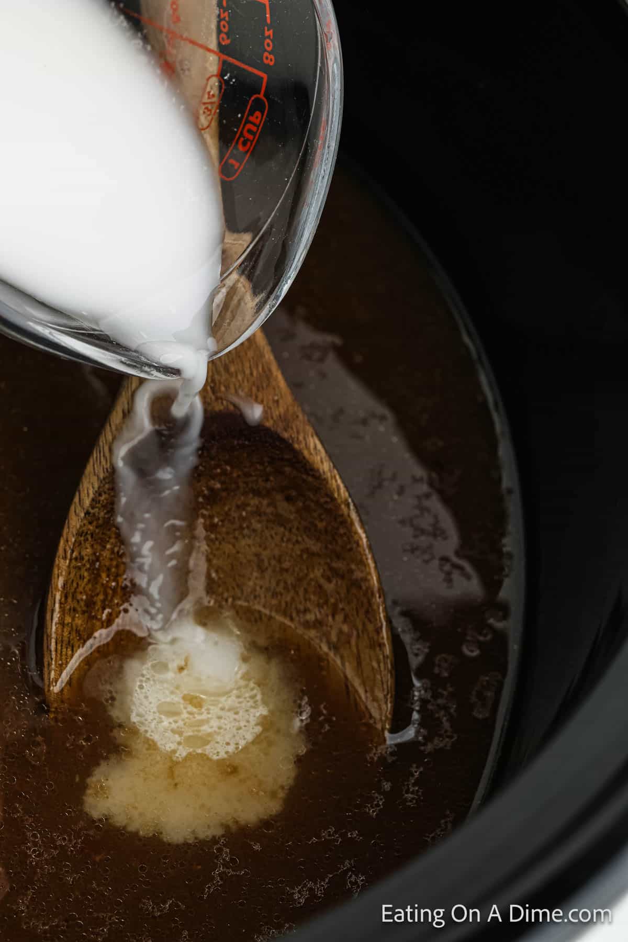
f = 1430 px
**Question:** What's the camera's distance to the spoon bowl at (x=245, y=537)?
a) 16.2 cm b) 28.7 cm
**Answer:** b) 28.7 cm

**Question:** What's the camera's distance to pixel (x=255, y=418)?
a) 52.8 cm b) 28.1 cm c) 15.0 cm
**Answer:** b) 28.1 cm

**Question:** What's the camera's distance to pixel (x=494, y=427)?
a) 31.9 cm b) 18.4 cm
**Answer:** a) 31.9 cm

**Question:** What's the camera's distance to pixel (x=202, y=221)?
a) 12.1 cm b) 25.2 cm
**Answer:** b) 25.2 cm

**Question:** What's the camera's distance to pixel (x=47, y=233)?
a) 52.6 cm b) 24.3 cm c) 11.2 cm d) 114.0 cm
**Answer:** b) 24.3 cm

